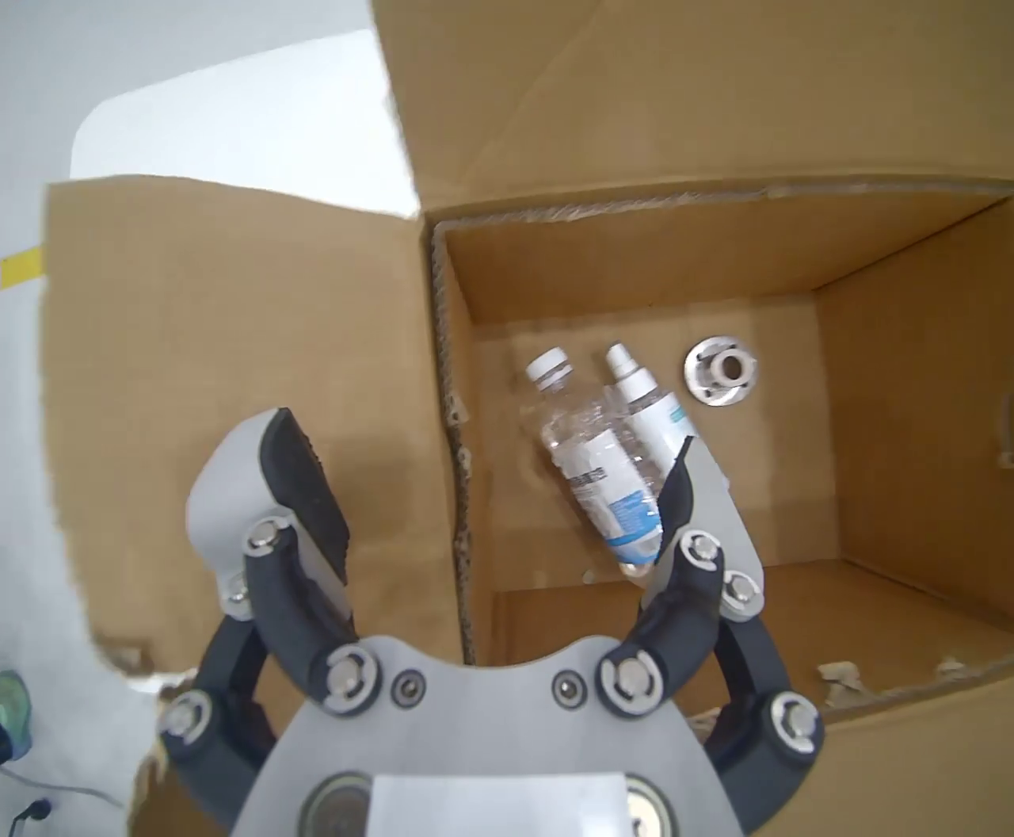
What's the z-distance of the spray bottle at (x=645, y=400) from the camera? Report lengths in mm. roughly 282mm
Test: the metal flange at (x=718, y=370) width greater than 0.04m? yes
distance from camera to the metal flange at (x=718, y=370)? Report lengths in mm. roughly 295mm
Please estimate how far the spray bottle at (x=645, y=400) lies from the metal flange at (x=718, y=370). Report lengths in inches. roughly 2.8in
